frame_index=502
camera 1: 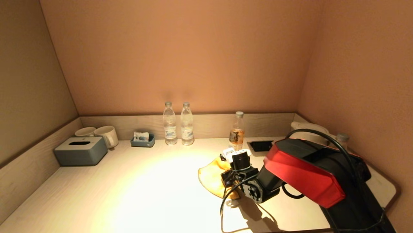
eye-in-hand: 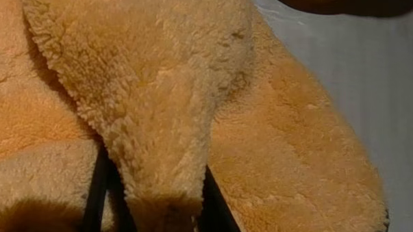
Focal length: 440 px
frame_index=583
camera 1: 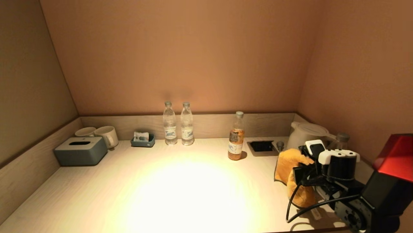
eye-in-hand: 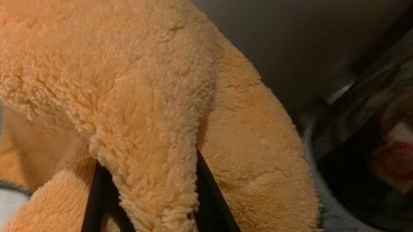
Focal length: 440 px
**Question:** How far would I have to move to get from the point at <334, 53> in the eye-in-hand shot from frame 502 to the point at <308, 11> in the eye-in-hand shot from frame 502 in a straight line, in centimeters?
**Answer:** 1.8

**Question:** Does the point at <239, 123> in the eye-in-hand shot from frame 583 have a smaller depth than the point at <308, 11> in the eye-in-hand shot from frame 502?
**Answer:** Yes.

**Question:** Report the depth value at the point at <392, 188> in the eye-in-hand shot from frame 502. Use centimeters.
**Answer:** 16.0

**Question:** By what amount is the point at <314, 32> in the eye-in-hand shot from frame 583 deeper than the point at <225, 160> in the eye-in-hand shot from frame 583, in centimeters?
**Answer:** 10.4

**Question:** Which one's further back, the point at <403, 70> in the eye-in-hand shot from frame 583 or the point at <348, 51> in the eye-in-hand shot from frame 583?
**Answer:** point at <348, 51> in the eye-in-hand shot from frame 583

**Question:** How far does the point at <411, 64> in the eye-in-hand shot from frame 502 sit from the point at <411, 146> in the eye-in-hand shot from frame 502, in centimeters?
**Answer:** 3.4

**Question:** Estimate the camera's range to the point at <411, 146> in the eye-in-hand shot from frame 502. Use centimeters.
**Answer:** 17.0

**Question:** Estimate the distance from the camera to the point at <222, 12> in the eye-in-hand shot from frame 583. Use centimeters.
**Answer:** 23.2

